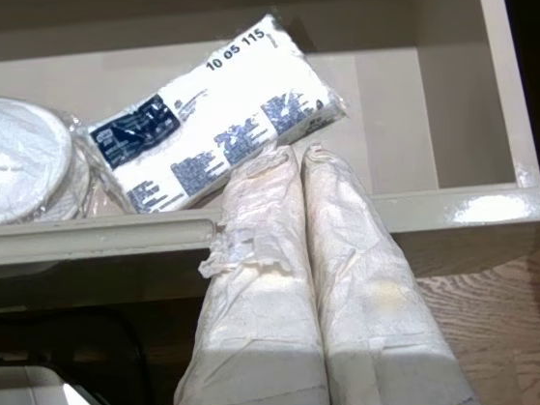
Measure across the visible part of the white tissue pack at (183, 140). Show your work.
Real size ≈ 18.4 cm
Edge pixels: (113, 185), (307, 63)
Size in pixels = sqrt((307 - 113)^2 + (185 - 63)^2) = 229 px
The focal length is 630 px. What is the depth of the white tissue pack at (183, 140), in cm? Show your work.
Distance = focal length * real size / size in pixels = 630 * 18.4 / 229 = 50.6 cm
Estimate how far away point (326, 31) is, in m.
0.530
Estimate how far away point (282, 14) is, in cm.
53.9
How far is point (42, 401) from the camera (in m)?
0.625
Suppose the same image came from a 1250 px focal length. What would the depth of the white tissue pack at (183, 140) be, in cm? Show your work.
Distance = focal length * real size / size in pixels = 1250 * 18.4 / 229 = 100.4 cm
